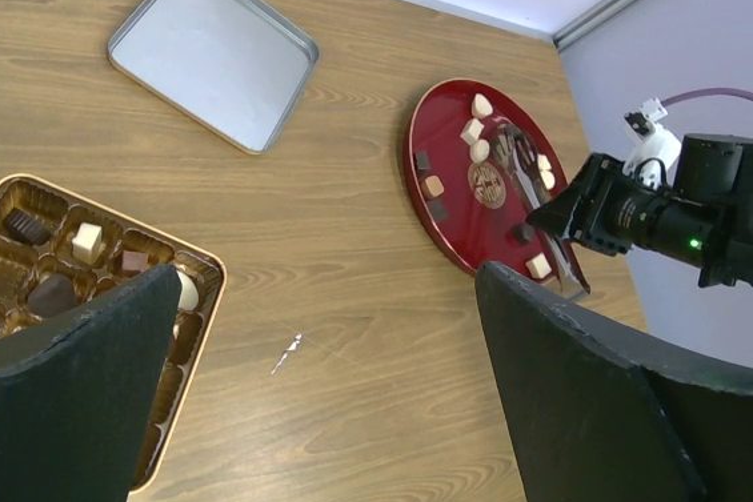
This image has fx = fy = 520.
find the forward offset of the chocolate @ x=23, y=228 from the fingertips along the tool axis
15.7 cm

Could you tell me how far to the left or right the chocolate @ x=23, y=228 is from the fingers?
left by 22.8 cm

